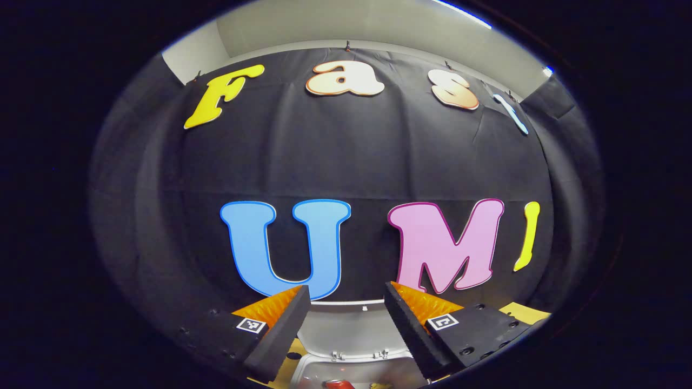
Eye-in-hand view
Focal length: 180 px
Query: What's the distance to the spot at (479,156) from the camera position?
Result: The camera is 14.7in from the spot at (479,156).
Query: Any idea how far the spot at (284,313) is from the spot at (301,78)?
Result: That's roughly 25.5in.
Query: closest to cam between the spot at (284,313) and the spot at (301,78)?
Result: The nearer one is the spot at (284,313).
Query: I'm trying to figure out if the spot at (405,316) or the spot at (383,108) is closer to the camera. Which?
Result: Looks like the spot at (405,316).
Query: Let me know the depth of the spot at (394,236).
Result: Depth: 14.8in.
